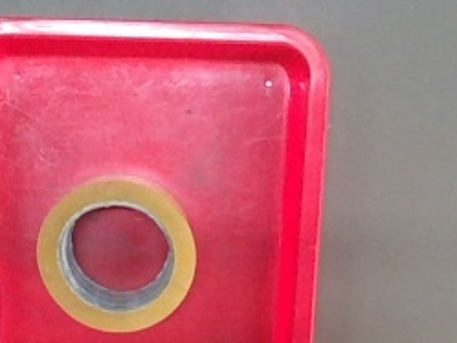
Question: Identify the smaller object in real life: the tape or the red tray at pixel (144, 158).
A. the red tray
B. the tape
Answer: B

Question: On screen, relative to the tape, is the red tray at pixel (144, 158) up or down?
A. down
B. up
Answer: B

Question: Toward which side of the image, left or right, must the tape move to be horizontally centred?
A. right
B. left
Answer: A

